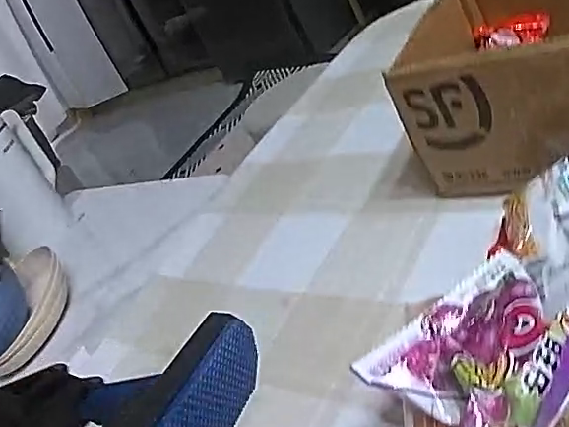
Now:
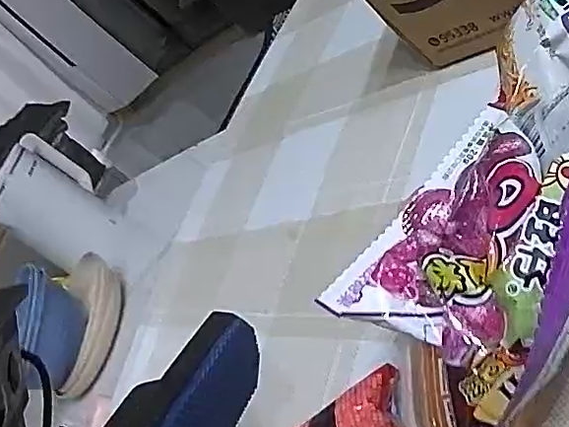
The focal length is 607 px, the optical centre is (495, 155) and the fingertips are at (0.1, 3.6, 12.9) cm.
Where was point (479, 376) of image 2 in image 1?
out of view
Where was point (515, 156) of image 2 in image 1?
[528, 298]
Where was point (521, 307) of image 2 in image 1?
[523, 405]
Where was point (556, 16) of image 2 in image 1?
out of view
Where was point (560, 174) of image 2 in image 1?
[564, 321]
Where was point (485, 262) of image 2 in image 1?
[493, 368]
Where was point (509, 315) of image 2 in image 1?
[512, 409]
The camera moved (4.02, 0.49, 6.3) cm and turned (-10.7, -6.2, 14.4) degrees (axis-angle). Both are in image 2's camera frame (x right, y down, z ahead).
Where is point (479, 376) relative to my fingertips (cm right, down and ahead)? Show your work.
Match in image 1: out of view, so can't triangulate
Depth: about 13.1 cm
Right of the camera: about -0.3 cm
Down from the camera: about 5.0 cm
Offset = (right, down, depth) - fingertips = (-0.3, 5.0, 13.1) - (0.1, 3.6, 12.9) = (-0.4, 1.4, 0.2) cm
Would the fingertips close on that exact spot? maybe
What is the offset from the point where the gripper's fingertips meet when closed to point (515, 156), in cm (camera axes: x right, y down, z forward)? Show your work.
Match in image 1: (528, 298)
Lens distortion: small
With the camera's turn undone = (528, 298) rotated by (10.7, 6.2, -14.4) degrees = (613, 164)
Parallax in x = 613 - 515 = 98 px
Pixels from centre = 613 - 495 = 118 px
Depth = (focal length * move right - pixels from centre * move ahead) / parallax = (607 * 4.02 - 118 * 6.3) / 98 = (2440.14 - 743.4) / 98 = 1696.74 / 98 = 17.3 cm
Right of the camera = (x - centre x) * depth / focal length = (515 - 495) * 17.3 / 607 = 0.6 cm
Down from the camera = (y - centre y) * depth / focal length = (156 - 155) * 17.3 / 607 = 0.0 cm
Offset = (right, down, depth) - fingertips = (0.6, 0.0, 17.3) - (0.1, 3.6, 12.9) = (0.5, -3.6, 4.4) cm
Would the fingertips close on that exact spot? no
